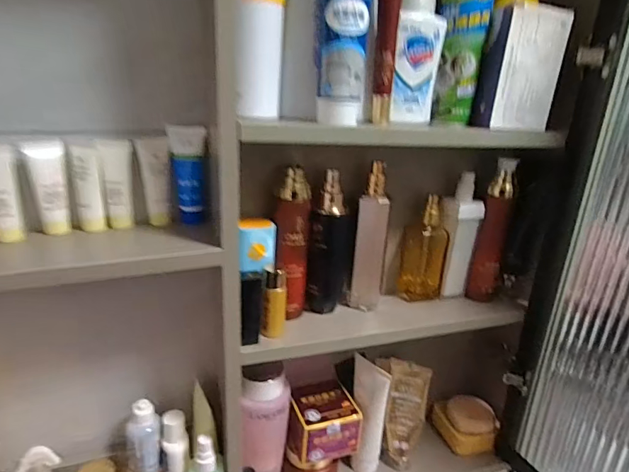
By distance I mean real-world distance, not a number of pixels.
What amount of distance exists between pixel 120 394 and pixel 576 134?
60.8 cm

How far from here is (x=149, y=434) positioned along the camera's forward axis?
494mm

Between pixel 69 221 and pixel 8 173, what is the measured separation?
6.6 centimetres

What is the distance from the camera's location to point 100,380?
51.6 cm

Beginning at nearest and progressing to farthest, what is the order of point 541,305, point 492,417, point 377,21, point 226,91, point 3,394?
point 226,91, point 377,21, point 3,394, point 541,305, point 492,417

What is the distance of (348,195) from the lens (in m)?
0.516

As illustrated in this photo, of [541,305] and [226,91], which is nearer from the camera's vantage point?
[226,91]

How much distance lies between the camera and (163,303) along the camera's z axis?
0.494 meters

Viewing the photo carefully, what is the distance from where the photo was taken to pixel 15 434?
493 mm

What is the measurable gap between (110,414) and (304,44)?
477 millimetres

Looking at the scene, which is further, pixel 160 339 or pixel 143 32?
pixel 160 339

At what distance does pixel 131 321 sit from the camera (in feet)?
1.631

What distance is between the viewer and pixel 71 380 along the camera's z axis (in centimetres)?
50.4

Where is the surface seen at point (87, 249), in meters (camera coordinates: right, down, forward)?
(-0.229, 0.013, 0.434)

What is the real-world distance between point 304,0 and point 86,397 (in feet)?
1.637

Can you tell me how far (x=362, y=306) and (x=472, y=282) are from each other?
0.500ft

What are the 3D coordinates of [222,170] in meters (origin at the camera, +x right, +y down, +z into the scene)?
(-0.078, -0.055, 0.364)

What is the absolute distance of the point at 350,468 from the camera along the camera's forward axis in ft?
1.962

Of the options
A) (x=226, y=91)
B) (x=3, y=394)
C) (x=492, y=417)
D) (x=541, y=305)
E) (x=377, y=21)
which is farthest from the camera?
(x=492, y=417)

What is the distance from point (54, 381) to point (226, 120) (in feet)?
1.229

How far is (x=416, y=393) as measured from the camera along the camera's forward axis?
56.8 cm

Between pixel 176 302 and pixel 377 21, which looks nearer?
pixel 377 21

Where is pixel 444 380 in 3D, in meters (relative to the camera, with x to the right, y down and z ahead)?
(0.217, 0.241, 0.736)
